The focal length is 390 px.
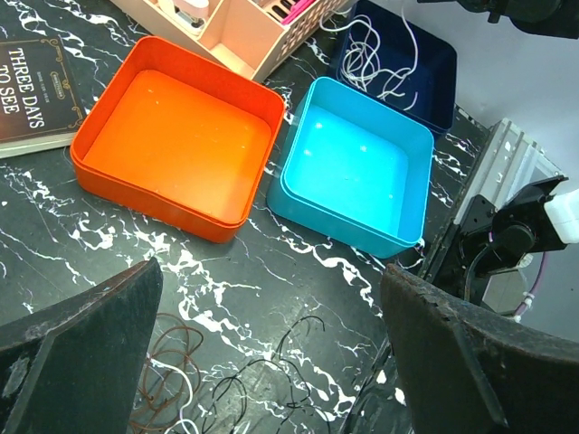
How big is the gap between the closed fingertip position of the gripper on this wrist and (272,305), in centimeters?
29.5

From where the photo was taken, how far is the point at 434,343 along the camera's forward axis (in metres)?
0.099

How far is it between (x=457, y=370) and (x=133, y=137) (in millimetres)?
433

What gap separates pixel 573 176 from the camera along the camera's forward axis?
0.718 meters

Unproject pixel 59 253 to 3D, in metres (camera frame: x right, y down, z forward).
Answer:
(-0.227, 0.036, 0.373)

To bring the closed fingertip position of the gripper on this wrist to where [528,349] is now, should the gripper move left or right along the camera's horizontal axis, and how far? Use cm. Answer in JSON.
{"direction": "right", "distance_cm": 4.9}

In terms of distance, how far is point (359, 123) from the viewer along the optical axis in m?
0.566

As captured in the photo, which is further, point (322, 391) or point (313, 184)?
point (313, 184)

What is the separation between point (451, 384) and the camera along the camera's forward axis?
0.090m

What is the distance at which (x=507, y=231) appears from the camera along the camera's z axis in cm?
46.2

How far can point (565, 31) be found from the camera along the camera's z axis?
13.31 inches

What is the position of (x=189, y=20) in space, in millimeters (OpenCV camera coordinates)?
(-126, -248, 488)

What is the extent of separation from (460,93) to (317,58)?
27.8 centimetres

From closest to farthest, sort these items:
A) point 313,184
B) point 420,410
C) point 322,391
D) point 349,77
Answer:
point 420,410 < point 322,391 < point 313,184 < point 349,77

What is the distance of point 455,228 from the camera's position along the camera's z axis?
0.565m

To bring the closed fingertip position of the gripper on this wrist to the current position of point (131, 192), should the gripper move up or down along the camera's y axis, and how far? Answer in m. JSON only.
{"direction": "up", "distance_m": 0.044}

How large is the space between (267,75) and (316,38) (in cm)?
13.2

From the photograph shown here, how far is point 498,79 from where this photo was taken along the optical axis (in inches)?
25.68

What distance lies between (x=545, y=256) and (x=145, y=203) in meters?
0.594

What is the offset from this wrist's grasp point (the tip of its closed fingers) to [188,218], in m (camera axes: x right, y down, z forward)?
(-0.095, -0.018, 0.248)

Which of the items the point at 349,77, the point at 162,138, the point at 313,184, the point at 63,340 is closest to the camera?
the point at 63,340

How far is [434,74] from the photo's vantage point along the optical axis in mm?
661

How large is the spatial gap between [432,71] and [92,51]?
52.0cm

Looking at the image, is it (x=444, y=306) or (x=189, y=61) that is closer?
(x=444, y=306)

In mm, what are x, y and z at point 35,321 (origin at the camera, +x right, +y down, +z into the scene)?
(-57, 23, 84)

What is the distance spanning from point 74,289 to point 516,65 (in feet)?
2.263
